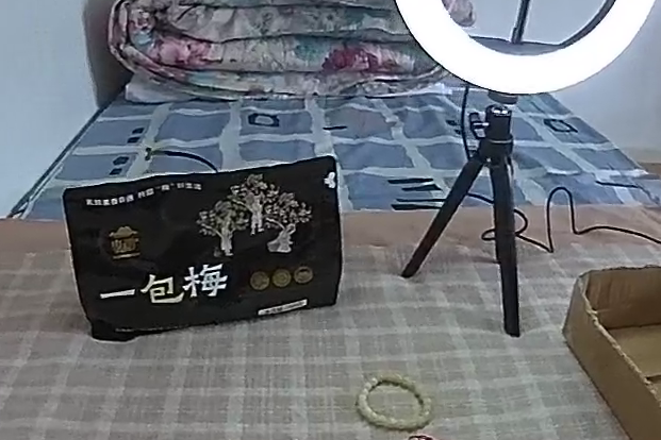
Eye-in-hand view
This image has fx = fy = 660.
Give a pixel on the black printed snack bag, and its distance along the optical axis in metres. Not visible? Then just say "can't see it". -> (203, 260), 0.566m
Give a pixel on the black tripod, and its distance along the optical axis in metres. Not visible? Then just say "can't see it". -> (498, 148), 0.560m
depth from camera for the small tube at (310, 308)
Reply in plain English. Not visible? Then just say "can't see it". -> can't see it
